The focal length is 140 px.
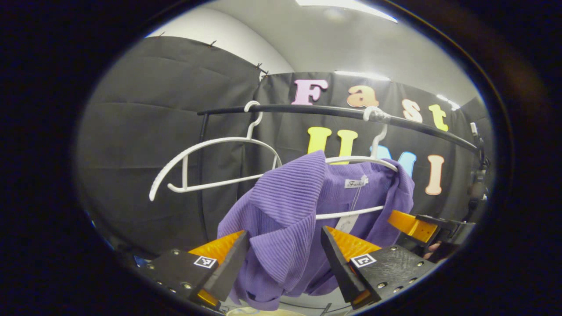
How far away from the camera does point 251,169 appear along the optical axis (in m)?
1.048

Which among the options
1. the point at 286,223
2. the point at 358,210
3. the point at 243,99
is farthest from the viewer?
the point at 243,99

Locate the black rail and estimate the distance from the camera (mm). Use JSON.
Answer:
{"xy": [333, 112], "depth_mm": 231}

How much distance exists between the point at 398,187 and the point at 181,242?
1264 mm

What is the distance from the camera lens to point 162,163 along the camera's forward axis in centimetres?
61.8

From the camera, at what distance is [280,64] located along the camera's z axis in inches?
85.81

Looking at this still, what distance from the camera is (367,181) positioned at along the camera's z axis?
0.742 feet

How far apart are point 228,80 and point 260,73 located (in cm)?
47.3

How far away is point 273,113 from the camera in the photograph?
41.07 inches

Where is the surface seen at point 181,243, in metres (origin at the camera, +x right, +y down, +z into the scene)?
(-0.755, 0.717, 0.664)

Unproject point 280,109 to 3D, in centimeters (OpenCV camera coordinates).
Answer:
(-0.1, -12.0, 27.4)

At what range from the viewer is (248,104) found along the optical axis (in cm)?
28.6

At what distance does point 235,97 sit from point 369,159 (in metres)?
1.151

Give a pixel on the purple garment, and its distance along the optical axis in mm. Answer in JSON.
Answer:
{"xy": [290, 210], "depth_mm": 133}

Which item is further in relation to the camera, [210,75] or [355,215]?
[210,75]

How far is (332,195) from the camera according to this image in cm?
21.7

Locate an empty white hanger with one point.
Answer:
(210, 162)

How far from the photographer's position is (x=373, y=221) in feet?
0.750

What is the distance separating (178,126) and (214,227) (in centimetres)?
88.2

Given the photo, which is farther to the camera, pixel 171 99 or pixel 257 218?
pixel 171 99
